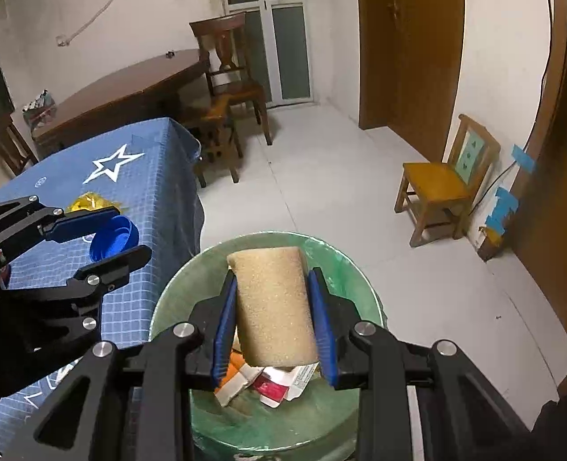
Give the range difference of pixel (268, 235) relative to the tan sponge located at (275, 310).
Approx. 22.5 cm
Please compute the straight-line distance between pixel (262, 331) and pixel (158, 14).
Approx. 229.8 cm
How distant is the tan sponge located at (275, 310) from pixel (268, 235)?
Approx. 22.6 cm
